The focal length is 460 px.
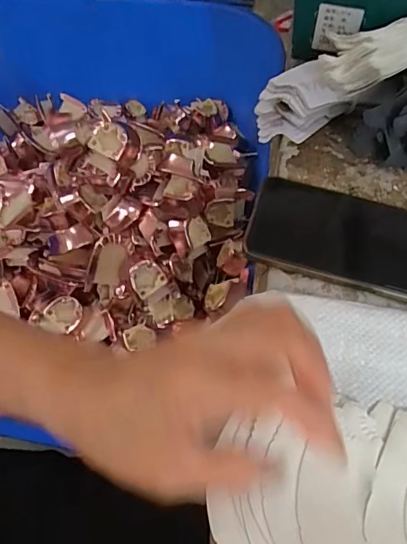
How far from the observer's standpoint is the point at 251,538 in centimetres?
24.6

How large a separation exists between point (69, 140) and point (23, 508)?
299mm

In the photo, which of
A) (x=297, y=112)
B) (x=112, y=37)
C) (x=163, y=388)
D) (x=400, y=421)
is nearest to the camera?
(x=163, y=388)

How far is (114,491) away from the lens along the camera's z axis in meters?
0.392

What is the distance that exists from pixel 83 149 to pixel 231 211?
0.146 m

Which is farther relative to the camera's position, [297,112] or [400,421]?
[297,112]

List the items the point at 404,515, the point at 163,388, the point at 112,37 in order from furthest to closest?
the point at 112,37 > the point at 404,515 > the point at 163,388

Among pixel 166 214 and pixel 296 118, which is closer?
pixel 296 118

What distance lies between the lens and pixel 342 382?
0.288 metres

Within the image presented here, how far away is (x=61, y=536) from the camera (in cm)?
38.3

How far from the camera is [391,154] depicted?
0.364 m

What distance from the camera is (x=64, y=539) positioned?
384 mm

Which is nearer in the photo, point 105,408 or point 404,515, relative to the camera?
point 105,408

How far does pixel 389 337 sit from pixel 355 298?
0.116 feet

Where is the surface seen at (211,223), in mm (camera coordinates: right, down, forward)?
(9, -48, 448)

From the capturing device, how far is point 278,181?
36.5 cm

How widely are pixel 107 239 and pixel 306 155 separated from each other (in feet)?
0.618

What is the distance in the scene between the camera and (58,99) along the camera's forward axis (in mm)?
733

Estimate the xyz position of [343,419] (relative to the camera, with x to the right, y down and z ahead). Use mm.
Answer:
(83, 87, 269)

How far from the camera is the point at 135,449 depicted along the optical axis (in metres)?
0.203

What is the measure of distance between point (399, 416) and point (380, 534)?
2.61 inches

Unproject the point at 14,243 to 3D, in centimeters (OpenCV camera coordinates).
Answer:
(-21.2, -3.3, 53.1)

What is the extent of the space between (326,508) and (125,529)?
0.687 feet
